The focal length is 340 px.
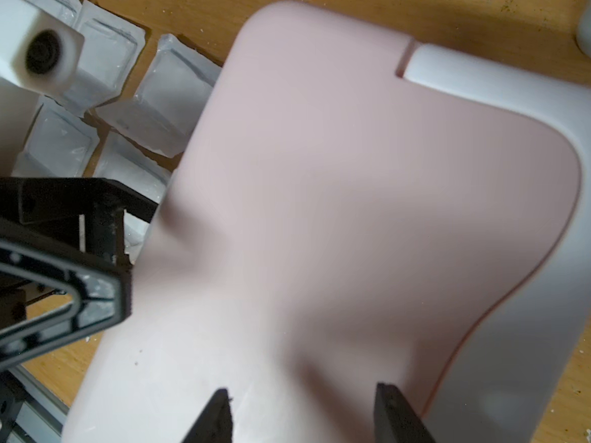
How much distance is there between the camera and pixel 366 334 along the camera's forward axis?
109 mm

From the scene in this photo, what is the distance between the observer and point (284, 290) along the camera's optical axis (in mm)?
119

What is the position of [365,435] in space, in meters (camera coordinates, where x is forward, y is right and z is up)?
(0.106, 0.021, -0.061)

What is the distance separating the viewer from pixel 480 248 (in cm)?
10.2

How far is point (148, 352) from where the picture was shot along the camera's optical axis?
0.430 ft

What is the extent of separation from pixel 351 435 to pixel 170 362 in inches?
2.68

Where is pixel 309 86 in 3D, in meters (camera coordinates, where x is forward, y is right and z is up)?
(0.125, 0.005, 0.047)

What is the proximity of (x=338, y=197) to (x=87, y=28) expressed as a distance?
402 millimetres

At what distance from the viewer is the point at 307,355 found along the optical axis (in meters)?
0.114

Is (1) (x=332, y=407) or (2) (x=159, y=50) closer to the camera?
(1) (x=332, y=407)

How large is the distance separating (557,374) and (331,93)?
0.105 metres

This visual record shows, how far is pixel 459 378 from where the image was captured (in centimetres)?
10.0

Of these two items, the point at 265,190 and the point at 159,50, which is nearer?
the point at 265,190

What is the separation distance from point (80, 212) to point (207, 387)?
0.120 metres

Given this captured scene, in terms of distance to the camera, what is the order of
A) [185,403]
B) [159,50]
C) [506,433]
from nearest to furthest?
[506,433]
[185,403]
[159,50]

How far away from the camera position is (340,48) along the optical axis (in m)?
0.123

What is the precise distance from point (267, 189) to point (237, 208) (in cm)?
1.3

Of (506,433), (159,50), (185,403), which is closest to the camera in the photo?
(506,433)

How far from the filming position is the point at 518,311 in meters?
0.098

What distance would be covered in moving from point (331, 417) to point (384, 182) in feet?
0.237

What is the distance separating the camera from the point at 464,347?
101 millimetres

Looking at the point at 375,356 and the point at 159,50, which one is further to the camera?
the point at 159,50

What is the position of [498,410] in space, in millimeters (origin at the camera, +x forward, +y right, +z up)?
(97, 57, -49)
